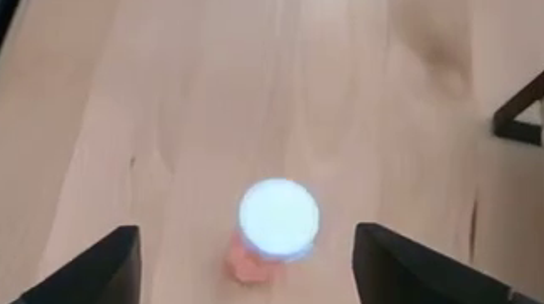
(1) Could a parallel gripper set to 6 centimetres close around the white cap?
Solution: Yes
